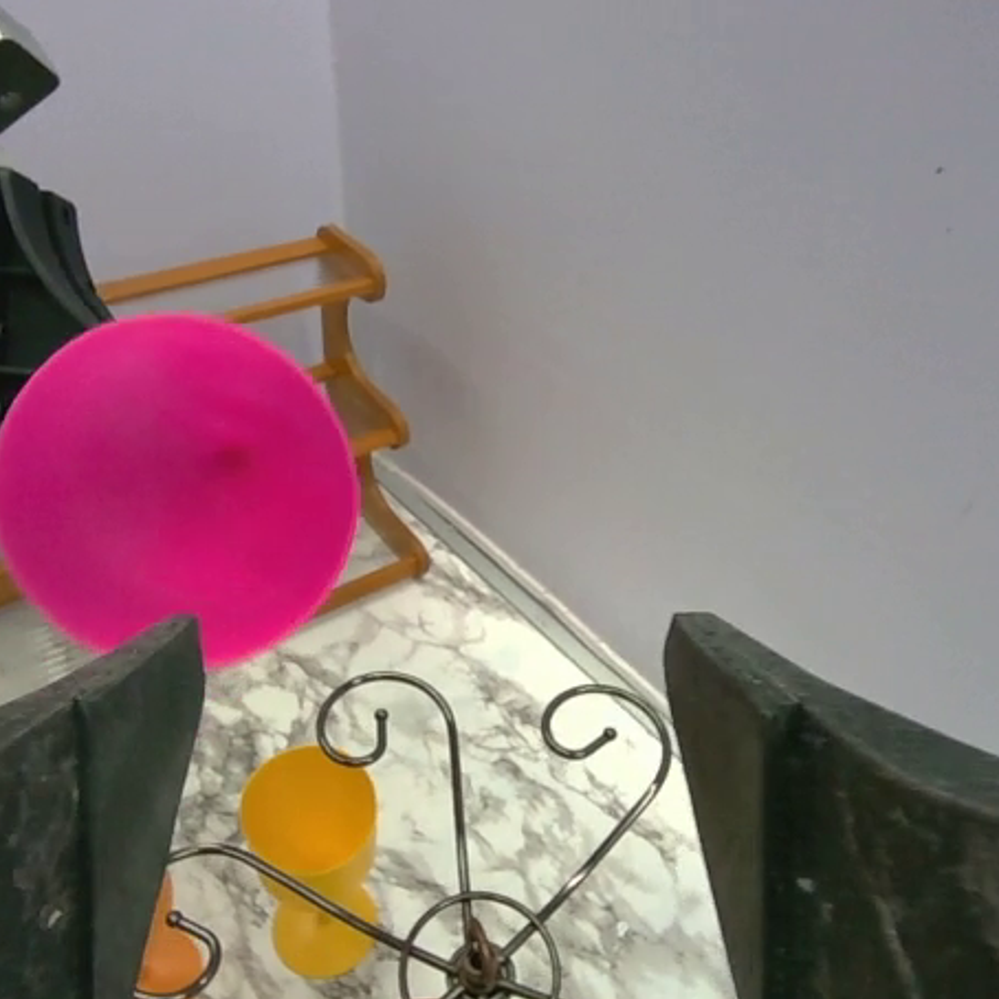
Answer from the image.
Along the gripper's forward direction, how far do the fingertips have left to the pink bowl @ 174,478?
Around 5.8cm forward.
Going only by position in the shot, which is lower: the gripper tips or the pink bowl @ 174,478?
In the shot, the gripper tips appear lower than the pink bowl @ 174,478.
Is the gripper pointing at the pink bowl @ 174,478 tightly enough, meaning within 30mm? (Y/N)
N
